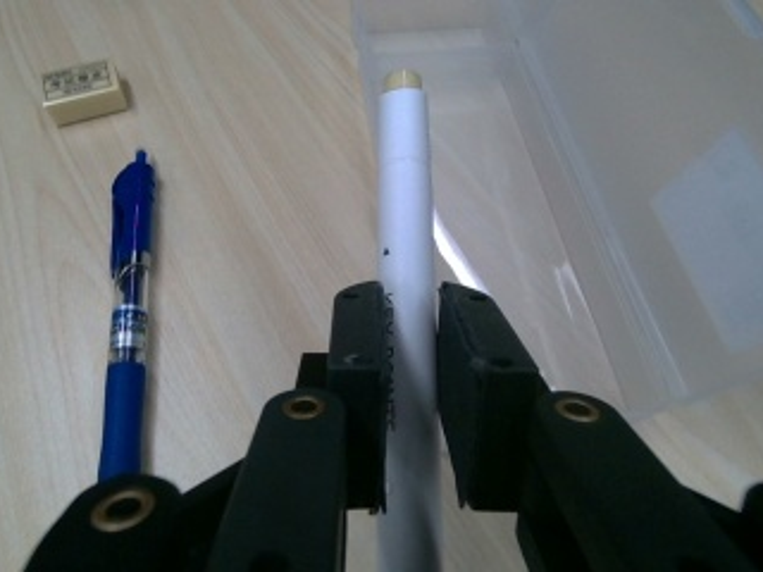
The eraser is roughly 32 mm across.
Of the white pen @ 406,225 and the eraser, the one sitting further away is the eraser.
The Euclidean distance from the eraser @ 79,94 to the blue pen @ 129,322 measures 115 mm.
